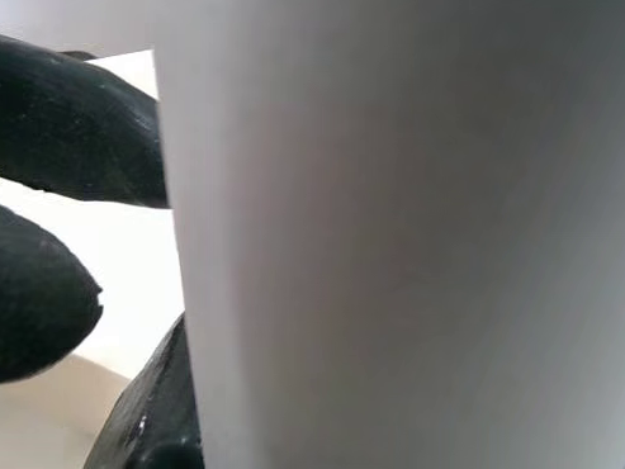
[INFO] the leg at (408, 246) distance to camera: 5 cm
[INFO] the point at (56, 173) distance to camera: 11 cm
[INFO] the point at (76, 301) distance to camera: 7 cm
